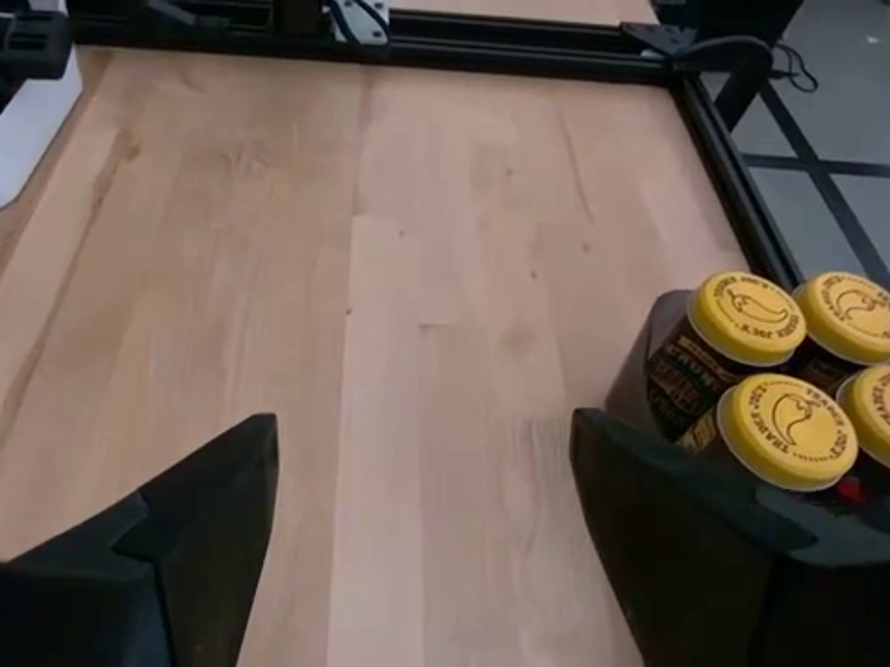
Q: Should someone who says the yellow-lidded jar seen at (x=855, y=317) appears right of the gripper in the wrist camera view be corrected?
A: no
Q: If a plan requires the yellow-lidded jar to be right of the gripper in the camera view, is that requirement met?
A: yes
